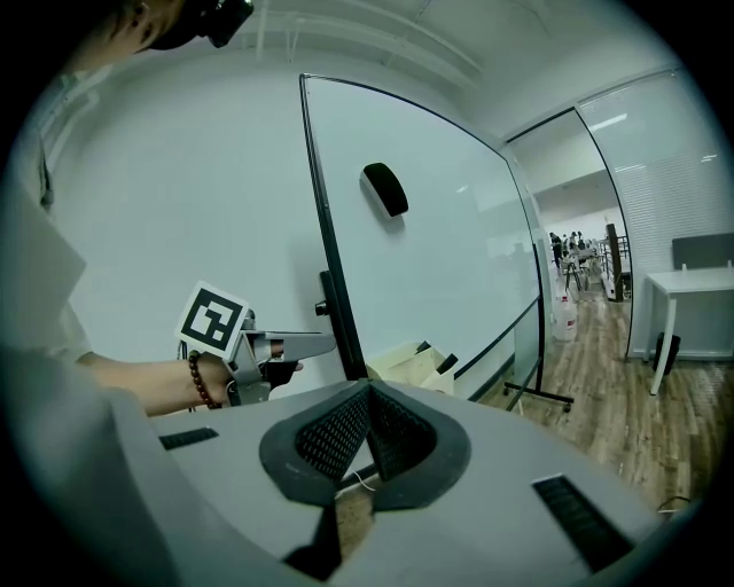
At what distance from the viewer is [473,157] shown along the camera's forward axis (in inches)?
20.48

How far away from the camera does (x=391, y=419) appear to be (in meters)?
0.08

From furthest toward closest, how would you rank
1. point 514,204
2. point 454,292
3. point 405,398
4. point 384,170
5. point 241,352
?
point 514,204, point 454,292, point 384,170, point 241,352, point 405,398

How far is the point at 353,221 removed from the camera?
30.0 cm

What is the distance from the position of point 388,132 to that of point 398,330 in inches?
19.16

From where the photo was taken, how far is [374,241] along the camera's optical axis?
0.32 meters

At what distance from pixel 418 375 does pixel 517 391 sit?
5.184 feet

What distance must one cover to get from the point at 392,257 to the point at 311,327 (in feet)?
0.64

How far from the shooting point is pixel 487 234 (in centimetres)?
49.2

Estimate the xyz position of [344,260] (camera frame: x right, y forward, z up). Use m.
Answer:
(-0.040, 0.289, 0.051)

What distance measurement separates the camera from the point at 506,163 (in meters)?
0.71

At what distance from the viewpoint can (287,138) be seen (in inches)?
9.97

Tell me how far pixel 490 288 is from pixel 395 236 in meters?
0.37

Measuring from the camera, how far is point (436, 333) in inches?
14.30

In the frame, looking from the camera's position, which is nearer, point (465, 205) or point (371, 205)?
point (371, 205)

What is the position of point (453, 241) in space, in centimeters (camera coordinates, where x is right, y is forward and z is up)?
(21.9, 41.0, 12.7)

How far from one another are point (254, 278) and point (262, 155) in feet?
0.74

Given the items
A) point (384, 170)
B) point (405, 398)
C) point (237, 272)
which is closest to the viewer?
point (405, 398)

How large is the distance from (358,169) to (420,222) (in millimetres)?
176

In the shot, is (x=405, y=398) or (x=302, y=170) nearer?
(x=405, y=398)

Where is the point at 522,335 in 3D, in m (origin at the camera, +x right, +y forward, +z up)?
(1.082, 0.961, -0.313)

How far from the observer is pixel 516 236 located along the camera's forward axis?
24.42 inches

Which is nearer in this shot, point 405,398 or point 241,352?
point 405,398
